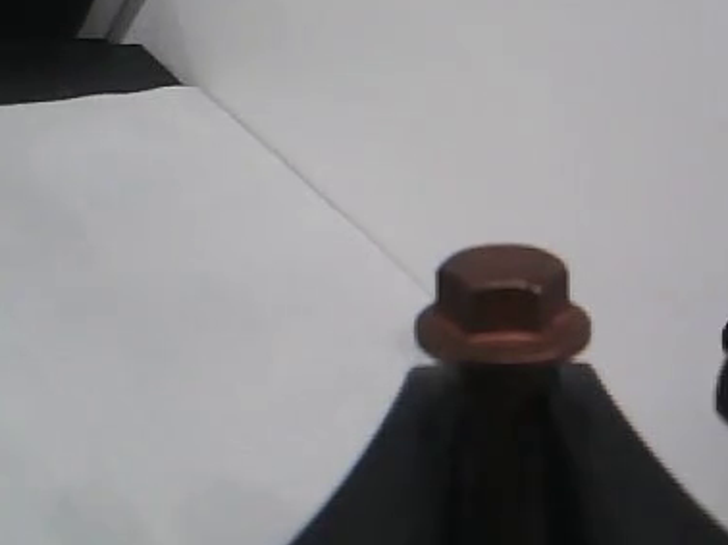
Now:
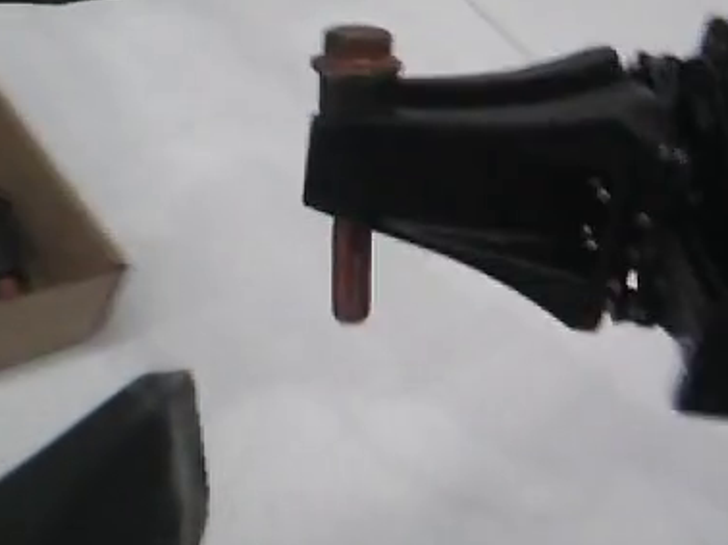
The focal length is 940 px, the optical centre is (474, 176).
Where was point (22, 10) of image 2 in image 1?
out of view
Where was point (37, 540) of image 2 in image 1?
on the gripper
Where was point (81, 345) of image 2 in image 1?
out of view
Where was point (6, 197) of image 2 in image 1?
out of view
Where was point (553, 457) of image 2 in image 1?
out of view
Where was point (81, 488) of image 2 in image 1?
on the gripper
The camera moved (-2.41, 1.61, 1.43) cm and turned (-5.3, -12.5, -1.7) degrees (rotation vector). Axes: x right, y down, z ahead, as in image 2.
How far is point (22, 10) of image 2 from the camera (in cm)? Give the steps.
In image 1: out of view, so can't triangulate
Depth ≈ 53.9 cm
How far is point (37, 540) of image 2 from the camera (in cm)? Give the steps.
In image 1: it moves with the camera, so can't triangulate
Depth ≈ 8.0 cm
